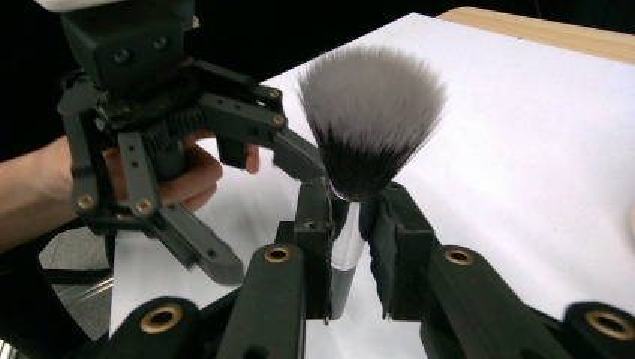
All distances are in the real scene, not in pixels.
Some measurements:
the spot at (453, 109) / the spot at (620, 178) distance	14 cm.
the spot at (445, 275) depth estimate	6 cm.
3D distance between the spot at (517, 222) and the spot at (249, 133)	18 cm.
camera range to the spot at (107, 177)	15 cm.
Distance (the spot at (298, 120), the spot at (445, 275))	34 cm.
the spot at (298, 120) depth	38 cm.
